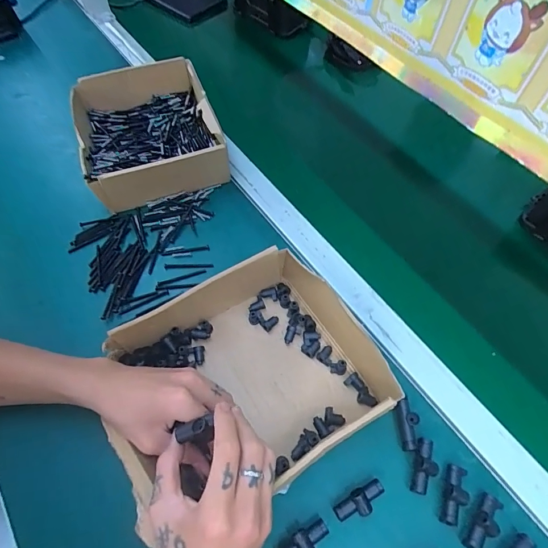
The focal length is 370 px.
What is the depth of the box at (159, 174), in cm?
55.3
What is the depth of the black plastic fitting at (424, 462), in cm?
36.1
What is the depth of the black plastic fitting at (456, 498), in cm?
35.0
